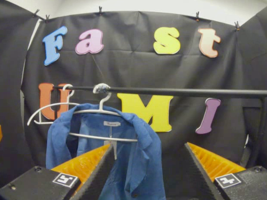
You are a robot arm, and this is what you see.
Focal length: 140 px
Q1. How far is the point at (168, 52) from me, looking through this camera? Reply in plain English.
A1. Measured from the camera, the point at (168, 52) is 89.1 centimeters away.

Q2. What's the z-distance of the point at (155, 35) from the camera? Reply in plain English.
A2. Relative to the camera, the point at (155, 35) sits at a depth of 90.2 centimeters.

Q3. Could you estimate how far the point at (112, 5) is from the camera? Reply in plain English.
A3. In camera coordinates, the point at (112, 5) has a depth of 106.5 centimeters.

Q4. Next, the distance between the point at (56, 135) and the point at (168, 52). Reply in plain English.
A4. Between the point at (56, 135) and the point at (168, 52), the distance is 86.8 centimeters.

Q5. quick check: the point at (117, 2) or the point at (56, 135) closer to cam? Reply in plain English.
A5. Between the point at (117, 2) and the point at (56, 135), the one more in the foreground is the point at (56, 135).

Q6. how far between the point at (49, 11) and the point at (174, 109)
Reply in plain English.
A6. The point at (49, 11) and the point at (174, 109) sit about 186.0 centimeters from each other.

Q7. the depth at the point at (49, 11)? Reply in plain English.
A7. In this image, the depth of the point at (49, 11) is roughly 110.6 centimeters.

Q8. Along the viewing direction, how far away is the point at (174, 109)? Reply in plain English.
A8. From the lens, the point at (174, 109) is about 87.4 centimeters away.

